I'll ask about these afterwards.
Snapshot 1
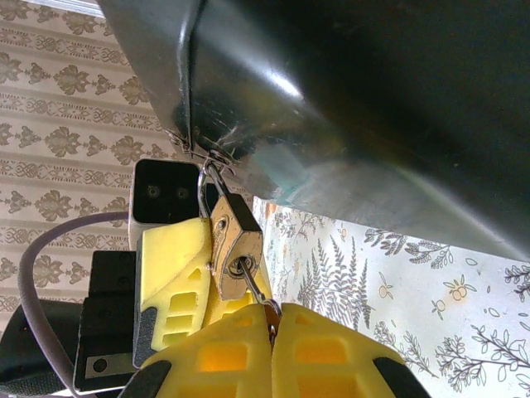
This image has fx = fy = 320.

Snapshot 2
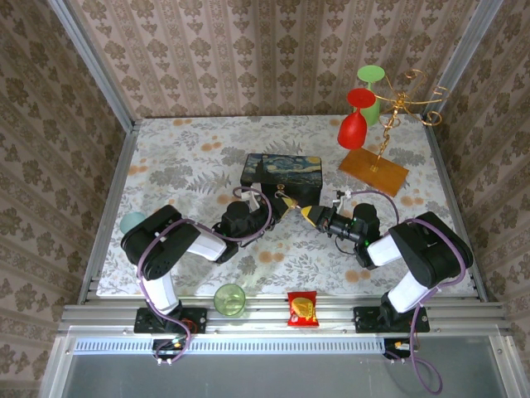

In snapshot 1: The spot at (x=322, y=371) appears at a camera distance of 6.0 centimetres.
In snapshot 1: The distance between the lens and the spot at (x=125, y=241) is 72.9 centimetres.
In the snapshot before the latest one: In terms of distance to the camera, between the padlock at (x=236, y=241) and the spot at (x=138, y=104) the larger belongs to the spot at (x=138, y=104).
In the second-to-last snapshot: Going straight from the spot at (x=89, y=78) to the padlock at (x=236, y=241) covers 79.2 centimetres.
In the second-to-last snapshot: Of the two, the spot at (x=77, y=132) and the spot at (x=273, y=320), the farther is the spot at (x=77, y=132).
